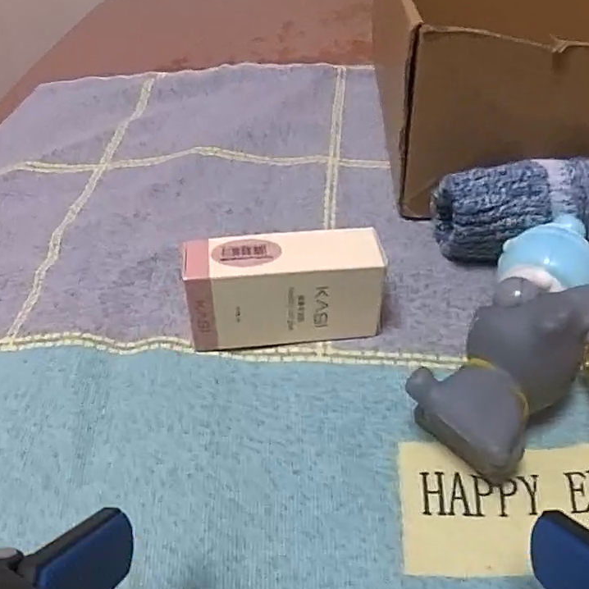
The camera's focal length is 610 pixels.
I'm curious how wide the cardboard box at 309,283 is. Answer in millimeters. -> approximately 45 millimeters
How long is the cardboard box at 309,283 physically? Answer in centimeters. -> approximately 7.6 centimeters
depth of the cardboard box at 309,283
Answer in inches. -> approximately 9.1 inches
